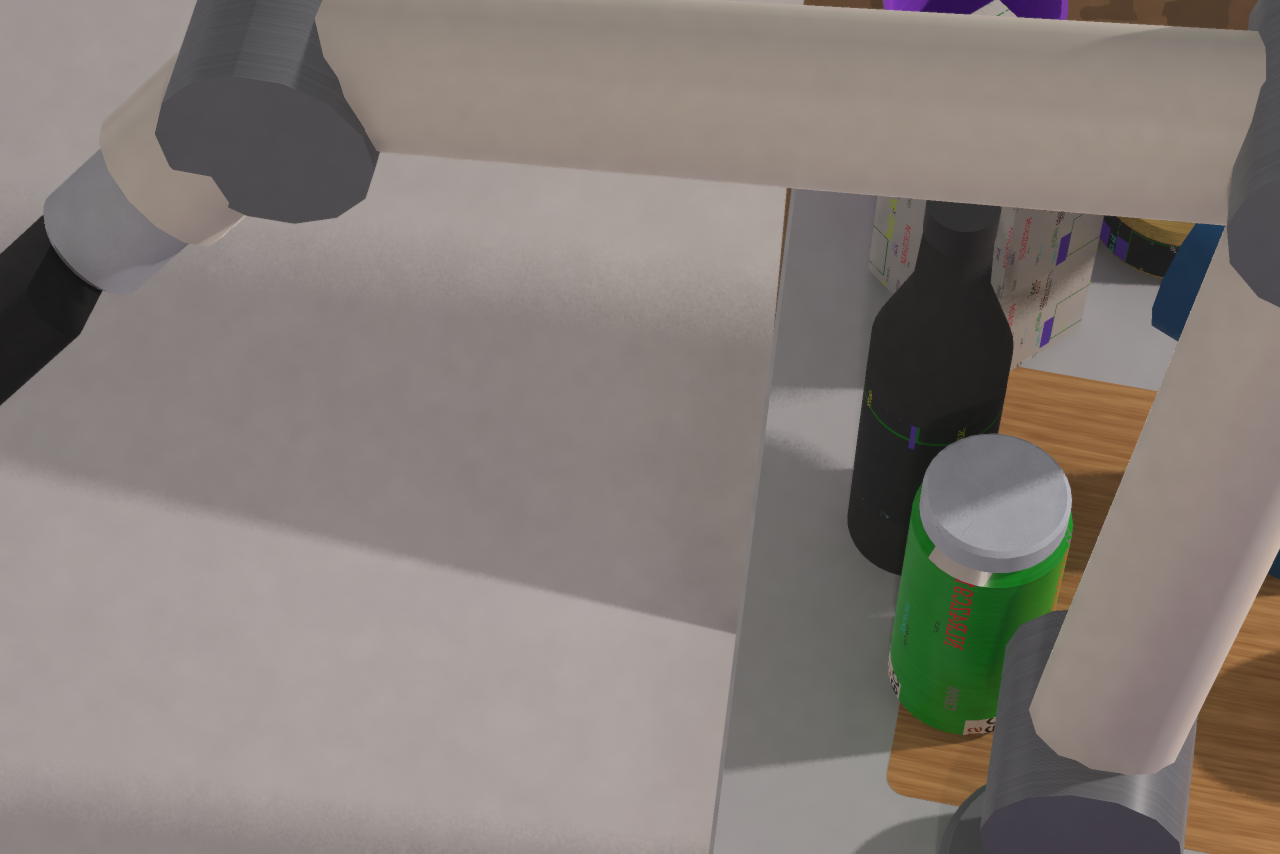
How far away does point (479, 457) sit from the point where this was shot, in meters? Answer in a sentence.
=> The camera is 2.65 metres from point (479, 457).
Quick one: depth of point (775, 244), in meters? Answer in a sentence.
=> It's 2.78 metres away.
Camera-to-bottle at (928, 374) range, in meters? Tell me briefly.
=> 1.43 metres.
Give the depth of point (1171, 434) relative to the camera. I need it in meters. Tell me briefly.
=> 1.14 metres from the camera.
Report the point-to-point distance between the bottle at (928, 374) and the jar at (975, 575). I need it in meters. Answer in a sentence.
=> It comes to 0.09 metres.
